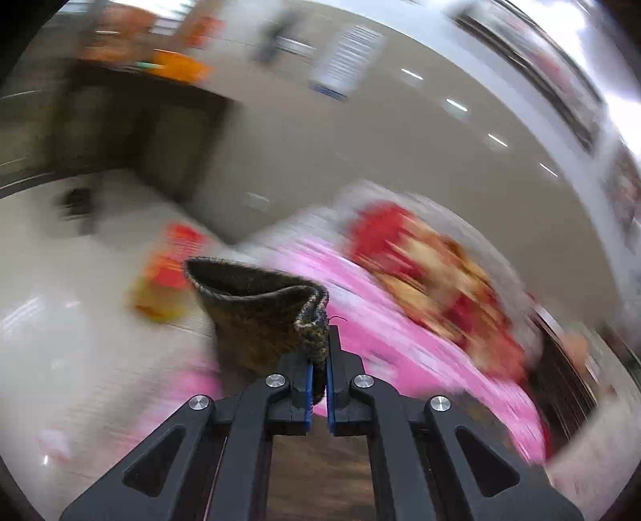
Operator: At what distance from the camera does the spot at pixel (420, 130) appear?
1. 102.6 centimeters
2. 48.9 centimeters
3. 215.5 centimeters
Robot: 1
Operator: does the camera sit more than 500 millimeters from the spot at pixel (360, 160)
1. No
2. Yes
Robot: 2
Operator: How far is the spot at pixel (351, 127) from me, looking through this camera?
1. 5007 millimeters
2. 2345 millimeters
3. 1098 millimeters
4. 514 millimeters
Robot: 3
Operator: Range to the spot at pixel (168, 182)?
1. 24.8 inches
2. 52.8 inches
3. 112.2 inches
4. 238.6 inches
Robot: 2
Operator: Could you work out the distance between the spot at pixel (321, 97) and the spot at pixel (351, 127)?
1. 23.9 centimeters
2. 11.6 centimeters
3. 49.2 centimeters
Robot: 1
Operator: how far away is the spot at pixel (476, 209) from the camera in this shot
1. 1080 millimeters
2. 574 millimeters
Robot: 1
